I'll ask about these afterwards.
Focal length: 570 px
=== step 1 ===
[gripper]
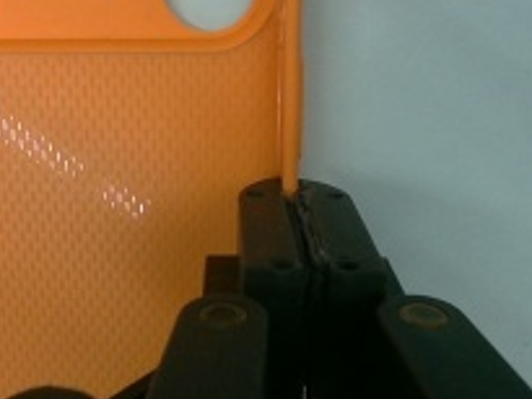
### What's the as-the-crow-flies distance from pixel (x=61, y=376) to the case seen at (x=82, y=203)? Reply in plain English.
A string stretched from pixel (x=61, y=376) to the case seen at (x=82, y=203) would measure 33 mm.

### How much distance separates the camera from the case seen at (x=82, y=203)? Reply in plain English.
The range from the camera to the case seen at (x=82, y=203) is 93 mm.

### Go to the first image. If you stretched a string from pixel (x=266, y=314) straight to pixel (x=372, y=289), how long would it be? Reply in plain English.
Between pixel (x=266, y=314) and pixel (x=372, y=289), the distance is 15 mm.

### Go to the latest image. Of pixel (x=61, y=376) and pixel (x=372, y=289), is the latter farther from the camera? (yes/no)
no

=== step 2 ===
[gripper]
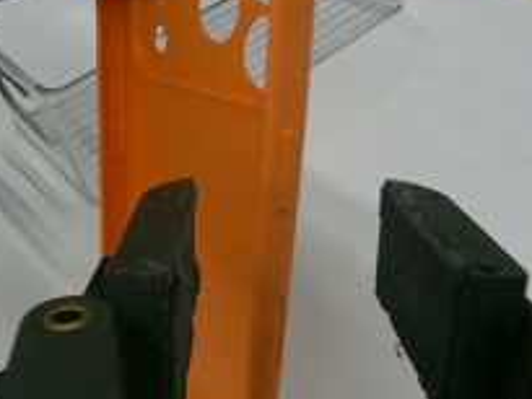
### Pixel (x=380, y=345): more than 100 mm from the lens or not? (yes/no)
yes

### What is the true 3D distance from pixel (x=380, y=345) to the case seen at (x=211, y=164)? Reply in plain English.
Between pixel (x=380, y=345) and the case seen at (x=211, y=164), the distance is 116 mm.

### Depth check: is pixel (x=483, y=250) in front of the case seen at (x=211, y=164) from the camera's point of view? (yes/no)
yes

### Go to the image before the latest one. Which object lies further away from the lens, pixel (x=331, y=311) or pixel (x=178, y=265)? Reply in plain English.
Of the pair pixel (x=331, y=311) and pixel (x=178, y=265), the one farther out is pixel (x=178, y=265).

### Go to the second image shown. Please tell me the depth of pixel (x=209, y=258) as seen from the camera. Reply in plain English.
The camera's distance to pixel (x=209, y=258) comes out to 155 mm.

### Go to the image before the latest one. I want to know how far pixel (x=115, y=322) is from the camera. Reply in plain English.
The camera's distance to pixel (x=115, y=322) comes out to 98 mm.

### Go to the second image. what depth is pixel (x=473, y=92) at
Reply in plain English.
Pixel (x=473, y=92) sits 322 mm from the camera.

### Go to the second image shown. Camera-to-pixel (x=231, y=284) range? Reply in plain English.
Judging by eye, pixel (x=231, y=284) is 149 mm from the camera.

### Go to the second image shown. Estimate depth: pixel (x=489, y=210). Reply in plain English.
Pixel (x=489, y=210) appears at a camera distance of 265 mm.

